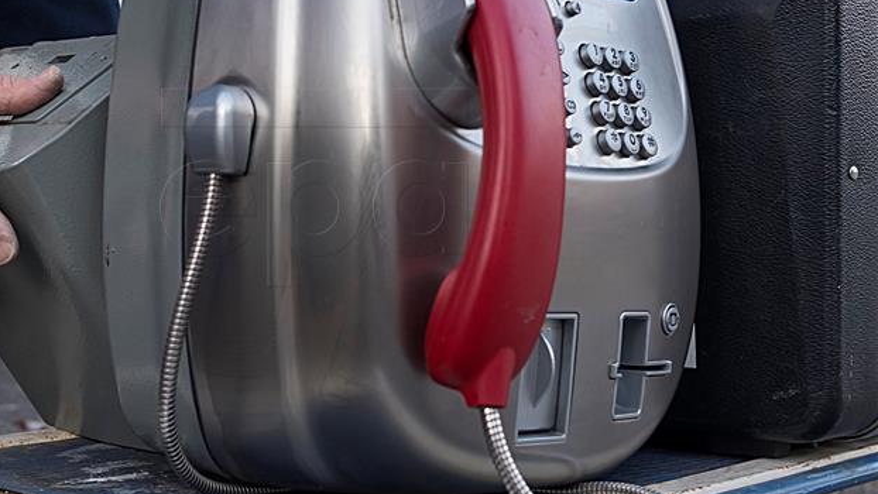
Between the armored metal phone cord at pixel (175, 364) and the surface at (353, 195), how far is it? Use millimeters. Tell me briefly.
~116 mm

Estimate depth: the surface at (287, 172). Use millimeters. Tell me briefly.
1012 mm from the camera.

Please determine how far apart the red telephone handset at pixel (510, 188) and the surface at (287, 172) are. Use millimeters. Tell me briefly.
It comes to 110 mm.

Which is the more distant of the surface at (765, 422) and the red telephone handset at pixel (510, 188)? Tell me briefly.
The surface at (765, 422) is further away.

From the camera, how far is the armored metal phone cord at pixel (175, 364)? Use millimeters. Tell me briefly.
The armored metal phone cord at pixel (175, 364) sits about 1009 mm away.

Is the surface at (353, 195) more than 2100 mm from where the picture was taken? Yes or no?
no

